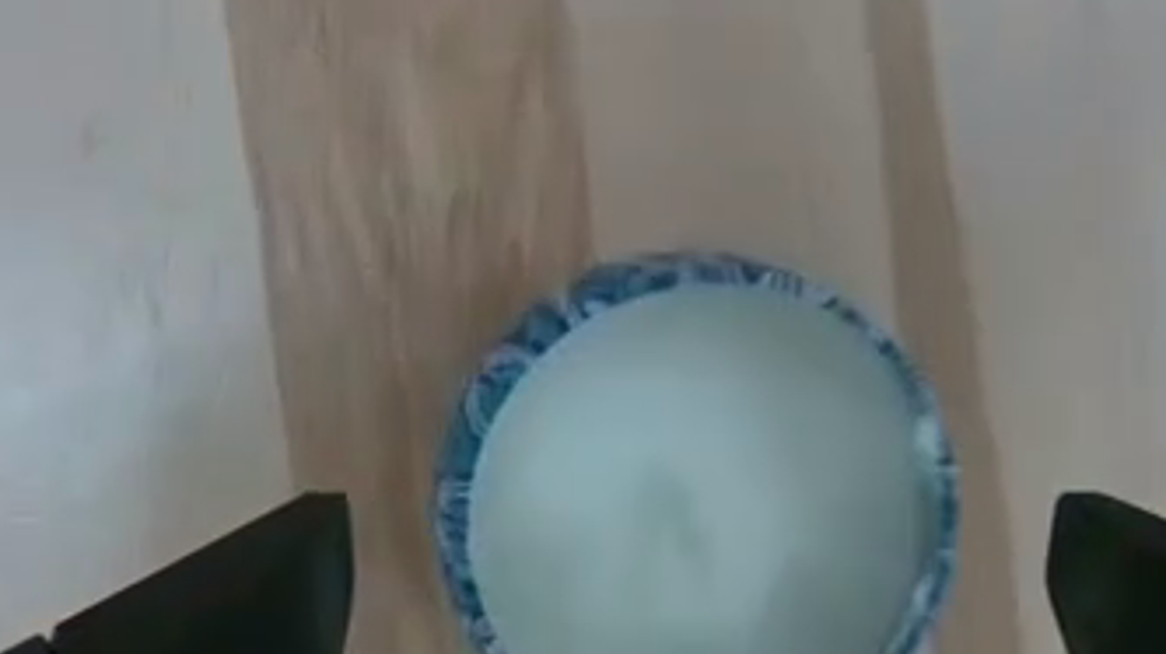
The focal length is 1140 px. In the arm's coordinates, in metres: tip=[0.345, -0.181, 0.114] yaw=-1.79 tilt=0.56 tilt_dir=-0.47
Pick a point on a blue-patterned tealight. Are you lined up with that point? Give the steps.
Blue-patterned tealight: pixel (698, 505)
Where the gripper would land: (664, 558)
Offset right in the image ≈ 0.004 m
Offset up in the image ≈ 0.006 m
Image right, in the arm's axes = (cos(yaw), sin(yaw)) = (cos(-1.79), sin(-1.79)) = (-0.217, -0.976)
Image up, in the arm's axes = (-sin(yaw), cos(yaw)) = (0.976, -0.217)
Move = offset right × image right + offset up × image up = 0.004 × (-0.217, -0.976) + 0.006 × (0.976, -0.217) = (0.005, -0.005) m
Goal = tip + move = (0.345, -0.181) + (0.005, -0.005) = (0.350, -0.186) m
Distance to move = √(0.005² + (-0.005)²) = 0.007 m
Lined up (within 0.02 m)? 0.007 < 0.02, so yes
